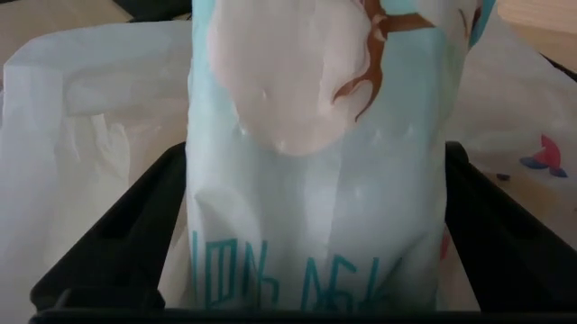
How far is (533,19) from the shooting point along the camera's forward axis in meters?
0.302
